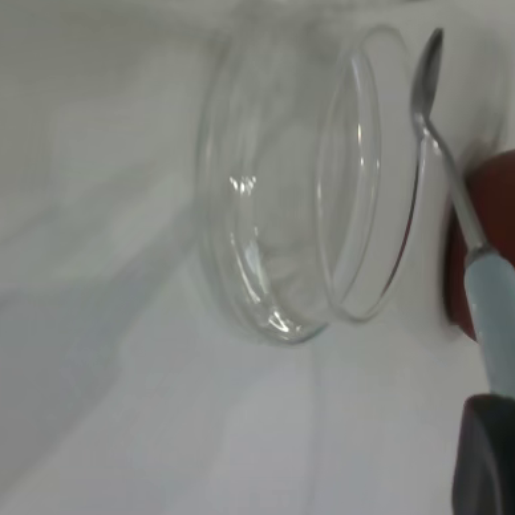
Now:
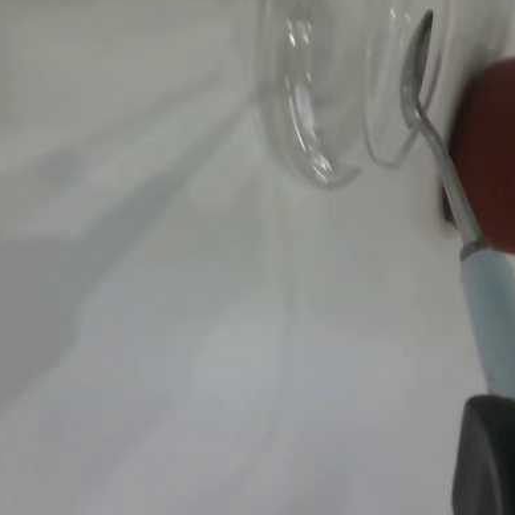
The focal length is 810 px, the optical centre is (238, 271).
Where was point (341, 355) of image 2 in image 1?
[335, 507]
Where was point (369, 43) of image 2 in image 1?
[331, 176]
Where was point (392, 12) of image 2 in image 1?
[356, 138]
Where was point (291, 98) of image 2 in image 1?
[234, 261]
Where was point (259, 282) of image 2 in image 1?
[214, 465]
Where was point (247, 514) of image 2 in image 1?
out of view
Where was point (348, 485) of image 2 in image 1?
out of view
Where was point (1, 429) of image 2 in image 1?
out of view
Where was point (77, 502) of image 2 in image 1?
out of view
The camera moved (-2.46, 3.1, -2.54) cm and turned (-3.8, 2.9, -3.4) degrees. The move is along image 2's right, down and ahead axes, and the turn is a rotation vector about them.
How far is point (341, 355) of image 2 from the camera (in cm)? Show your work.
In image 1: (335, 507)
Lens distortion: small
Without the rotation = (335, 507) rotated by (3.8, -2.9, 3.4) degrees = (280, 453)
Disparity in y = 453 − 355 = 98 px
Pixels from centre = 453 − 271 = 182 px
Depth = (focal length × move down − pixels from centre × move ahead) ÷ disparity = (810 × 3.1 − 182 × (-2.54)) ÷ 98 = (2511 − (-462.28)) ÷ 98 = 2973.28 ÷ 98 = 30.3 cm
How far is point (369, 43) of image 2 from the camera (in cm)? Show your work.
In image 1: (331, 176)
Lens distortion: small
Without the rotation = (331, 176) rotated by (3.8, -2.9, 3.4) degrees = (297, 126)
Disparity in y = 126 − 43 = 83 px
Pixels from centre = 126 − 271 = -145 px
Depth = (focal length × move down − pixels from centre × move ahead) ÷ disparity = (810 × 3.1 − (-145) × (-2.54)) ÷ 83 = (2511 − 368.3) ÷ 83 = 2142.7 ÷ 83 = 25.8 cm
